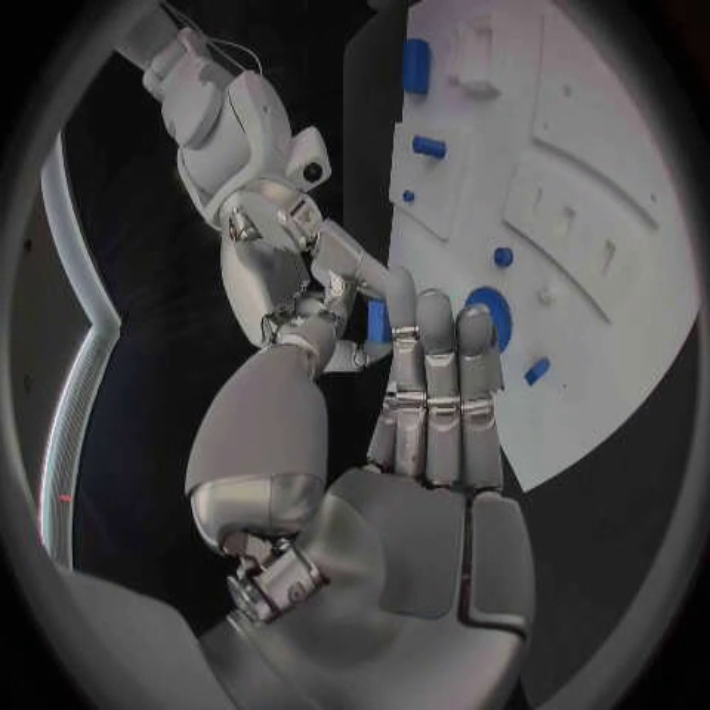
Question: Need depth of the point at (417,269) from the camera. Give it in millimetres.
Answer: Roughly 295 mm from the viewpoint.

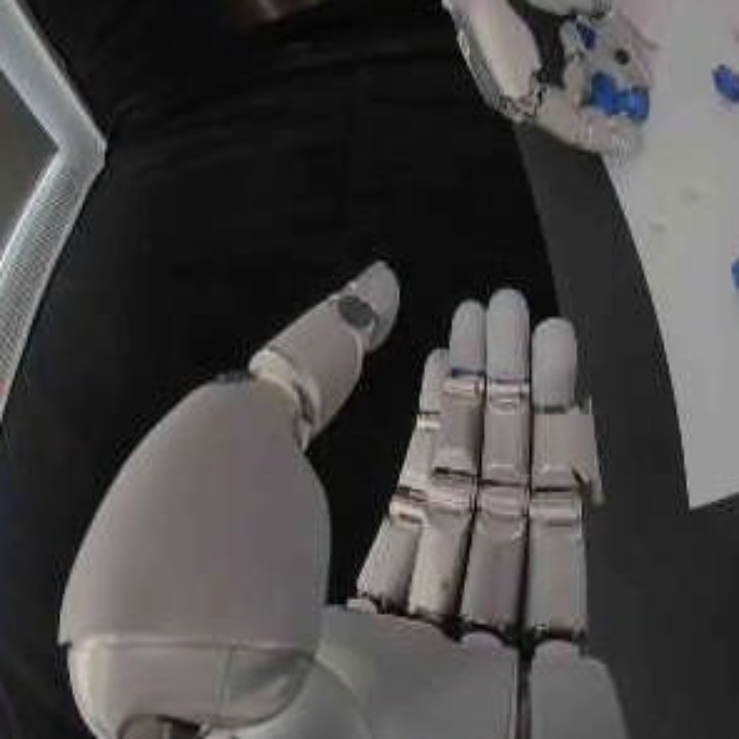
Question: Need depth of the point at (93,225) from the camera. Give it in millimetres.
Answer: Roughly 1078 mm from the viewpoint.

